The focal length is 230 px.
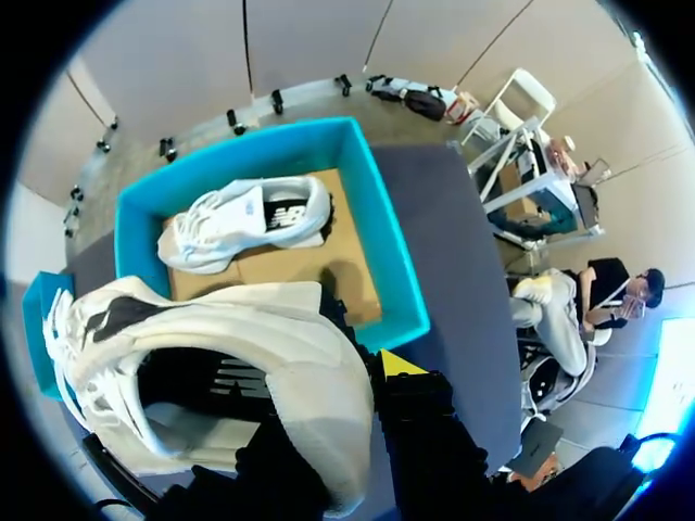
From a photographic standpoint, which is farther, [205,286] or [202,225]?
[205,286]

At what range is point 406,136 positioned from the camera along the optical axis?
1.397 meters

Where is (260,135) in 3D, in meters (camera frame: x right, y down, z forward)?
(-0.130, -0.168, 0.235)

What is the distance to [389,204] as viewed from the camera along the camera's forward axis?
25.9 cm

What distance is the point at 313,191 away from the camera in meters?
0.252

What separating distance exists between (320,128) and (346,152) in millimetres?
60

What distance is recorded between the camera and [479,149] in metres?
1.564

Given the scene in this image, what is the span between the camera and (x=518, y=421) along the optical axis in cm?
44.2

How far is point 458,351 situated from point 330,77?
1738 mm

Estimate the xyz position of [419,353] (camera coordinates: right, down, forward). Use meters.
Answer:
(0.105, 0.159, 0.394)

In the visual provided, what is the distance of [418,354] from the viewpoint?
0.393 m

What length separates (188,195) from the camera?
279 millimetres

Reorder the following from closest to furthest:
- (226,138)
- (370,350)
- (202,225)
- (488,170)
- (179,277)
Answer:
(370,350) → (202,225) → (179,277) → (226,138) → (488,170)

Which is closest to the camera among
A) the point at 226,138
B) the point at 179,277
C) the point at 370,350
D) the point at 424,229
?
the point at 370,350

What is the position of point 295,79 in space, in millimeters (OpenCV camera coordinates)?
(-429, -1207, 1059)

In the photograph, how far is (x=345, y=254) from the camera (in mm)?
380

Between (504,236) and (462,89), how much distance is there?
4.282 ft

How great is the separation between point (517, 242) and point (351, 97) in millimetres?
1607

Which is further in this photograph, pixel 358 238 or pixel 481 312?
pixel 481 312

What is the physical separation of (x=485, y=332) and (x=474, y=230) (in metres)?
0.227

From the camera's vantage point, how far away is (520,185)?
89.0 centimetres

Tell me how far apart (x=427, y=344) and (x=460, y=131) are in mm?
1856

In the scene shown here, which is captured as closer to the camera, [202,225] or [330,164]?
[202,225]
